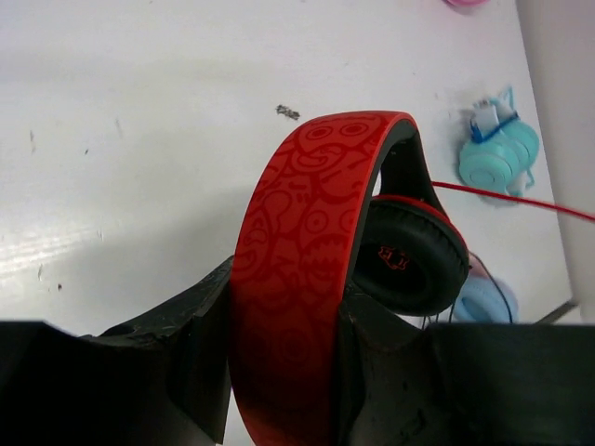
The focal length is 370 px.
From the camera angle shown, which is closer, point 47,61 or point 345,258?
point 345,258

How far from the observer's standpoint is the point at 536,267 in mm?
640

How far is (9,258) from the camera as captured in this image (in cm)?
26.9

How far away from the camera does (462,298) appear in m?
0.483

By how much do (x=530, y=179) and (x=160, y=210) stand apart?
1.857 feet

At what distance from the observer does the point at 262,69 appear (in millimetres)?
392

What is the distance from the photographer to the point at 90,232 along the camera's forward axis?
0.297 m

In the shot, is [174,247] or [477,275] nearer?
[174,247]

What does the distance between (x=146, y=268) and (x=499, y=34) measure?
696 mm

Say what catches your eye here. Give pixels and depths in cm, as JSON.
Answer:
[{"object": "white desk", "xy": [139, 121], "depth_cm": 32.4}]

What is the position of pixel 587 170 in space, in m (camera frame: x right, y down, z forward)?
(0.520, -0.100, 0.648)

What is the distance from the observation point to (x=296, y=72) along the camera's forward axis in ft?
1.355

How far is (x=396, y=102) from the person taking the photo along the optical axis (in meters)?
0.492

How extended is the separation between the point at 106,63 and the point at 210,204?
5.93 inches

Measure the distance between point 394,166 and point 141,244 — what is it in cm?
23.0

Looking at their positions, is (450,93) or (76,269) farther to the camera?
(450,93)

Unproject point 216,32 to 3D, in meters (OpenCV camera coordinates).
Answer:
(-0.083, -0.196, 0.367)

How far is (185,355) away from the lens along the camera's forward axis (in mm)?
71
